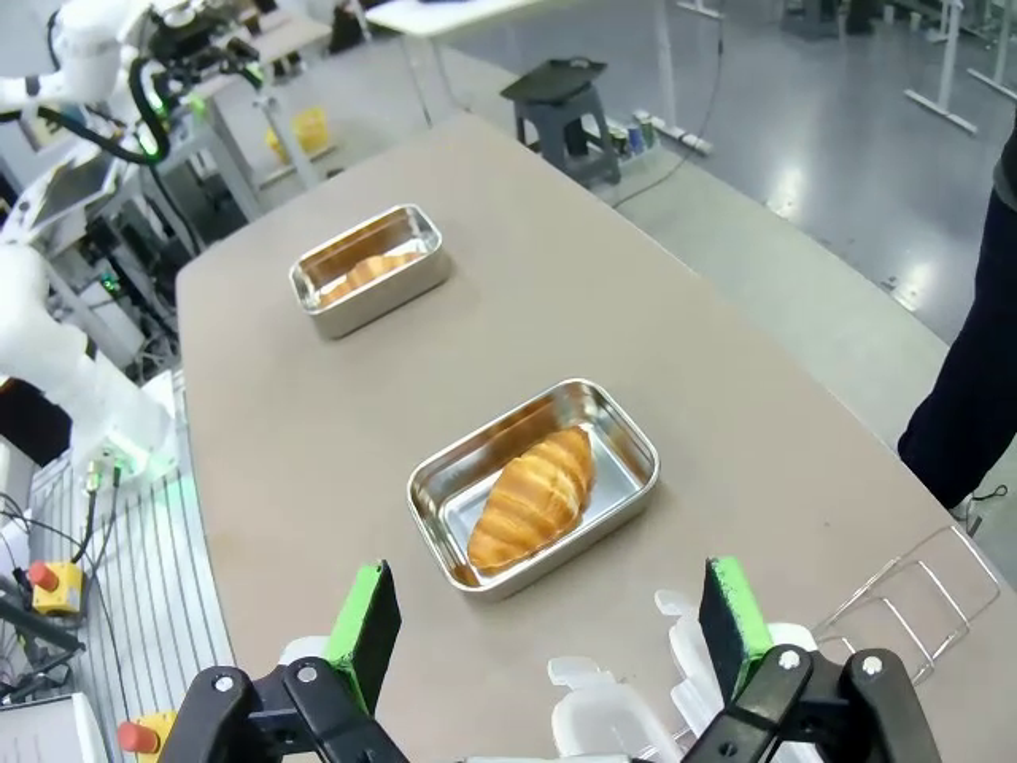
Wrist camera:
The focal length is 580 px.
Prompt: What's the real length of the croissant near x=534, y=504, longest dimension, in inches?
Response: Roughly 4.4 inches

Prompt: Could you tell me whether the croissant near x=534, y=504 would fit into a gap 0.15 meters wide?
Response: Yes

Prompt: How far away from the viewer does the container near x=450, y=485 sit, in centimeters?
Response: Roughly 47.9 centimeters

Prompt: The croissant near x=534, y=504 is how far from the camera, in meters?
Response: Roughly 0.417 meters

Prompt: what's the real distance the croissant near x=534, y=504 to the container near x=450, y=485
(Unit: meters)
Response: Roughly 0.091 meters

